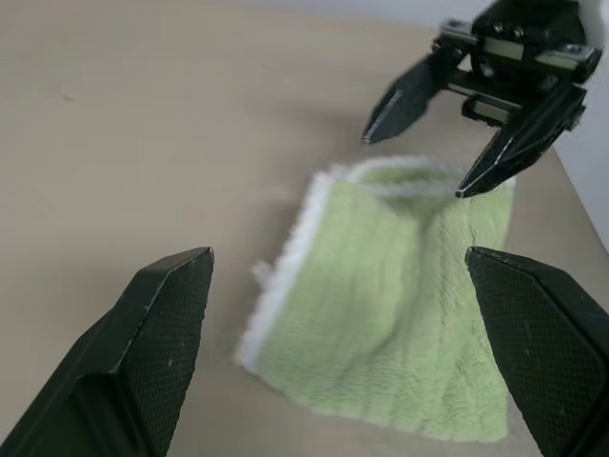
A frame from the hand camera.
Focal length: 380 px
<question>At what distance from the camera does the spot at pixel (541,280) appear? Say it as you would aloud.</question>
<answer>seventy-four millimetres</answer>
<question>The spot at pixel (442,52) is further than the spot at pixel (305,431) by how much? Say it as you would aloud.</question>
<answer>thirty-two millimetres</answer>
<question>Which is closest to the camera between the spot at pixel (411,383) and the spot at pixel (413,245)?</question>
<answer>the spot at pixel (411,383)</answer>
<question>How far back from the lens is the spot at pixel (482,48)? Say it as you would aloud.</question>
<answer>one hundred ninety-three millimetres</answer>
